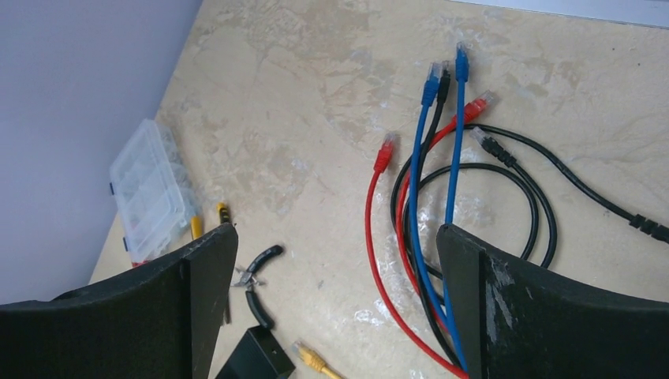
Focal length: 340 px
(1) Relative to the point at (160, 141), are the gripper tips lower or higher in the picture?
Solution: lower
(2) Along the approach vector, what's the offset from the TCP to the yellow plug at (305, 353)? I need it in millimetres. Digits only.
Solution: 46
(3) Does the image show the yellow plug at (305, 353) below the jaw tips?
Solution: yes
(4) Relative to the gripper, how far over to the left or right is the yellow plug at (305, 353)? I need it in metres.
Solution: left 0.036
